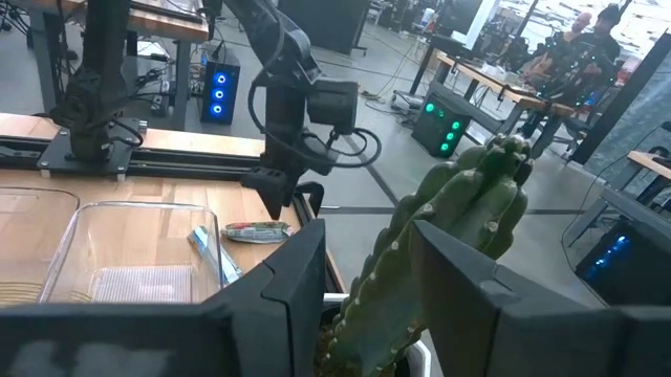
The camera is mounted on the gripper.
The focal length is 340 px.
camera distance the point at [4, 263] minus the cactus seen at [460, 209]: 0.25 m.
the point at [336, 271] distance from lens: 0.55 m.
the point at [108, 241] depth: 0.49 m.
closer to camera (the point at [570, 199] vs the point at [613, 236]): The point at [613, 236].
